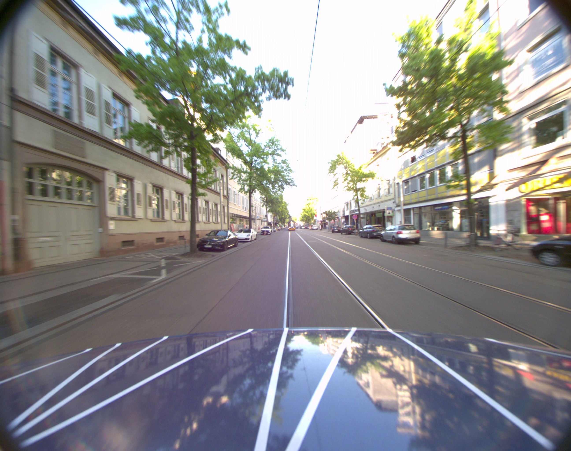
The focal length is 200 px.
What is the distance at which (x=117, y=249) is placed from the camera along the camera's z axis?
35.8 feet

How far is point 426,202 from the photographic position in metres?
19.4

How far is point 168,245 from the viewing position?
15.3 m

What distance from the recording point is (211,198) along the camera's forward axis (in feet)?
79.4

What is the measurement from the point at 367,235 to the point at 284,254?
1336 centimetres

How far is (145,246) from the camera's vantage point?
12952mm

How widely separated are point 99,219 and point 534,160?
76.5 ft

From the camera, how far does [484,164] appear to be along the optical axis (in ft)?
45.3

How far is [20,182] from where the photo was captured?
708cm

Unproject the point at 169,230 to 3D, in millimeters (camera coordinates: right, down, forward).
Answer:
(-9197, 240, 15774)

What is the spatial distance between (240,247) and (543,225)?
1982cm

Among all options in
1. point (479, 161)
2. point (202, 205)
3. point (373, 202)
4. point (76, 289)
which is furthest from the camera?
point (373, 202)

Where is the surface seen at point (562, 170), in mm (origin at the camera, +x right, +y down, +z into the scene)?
(13282, -2734, 9637)

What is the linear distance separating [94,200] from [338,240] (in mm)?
18478

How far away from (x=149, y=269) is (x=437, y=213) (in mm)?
26269

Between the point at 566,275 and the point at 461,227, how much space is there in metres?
12.5

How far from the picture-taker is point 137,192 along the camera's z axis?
1247cm

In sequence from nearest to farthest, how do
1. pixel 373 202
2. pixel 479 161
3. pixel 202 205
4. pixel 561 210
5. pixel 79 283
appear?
1. pixel 79 283
2. pixel 561 210
3. pixel 479 161
4. pixel 202 205
5. pixel 373 202

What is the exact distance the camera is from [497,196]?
13.0 meters

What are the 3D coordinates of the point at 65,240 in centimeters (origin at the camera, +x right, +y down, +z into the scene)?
(-968, 55, 880)

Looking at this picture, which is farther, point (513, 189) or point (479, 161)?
point (479, 161)

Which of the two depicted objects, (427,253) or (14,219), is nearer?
(14,219)

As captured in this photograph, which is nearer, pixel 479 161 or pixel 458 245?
pixel 458 245
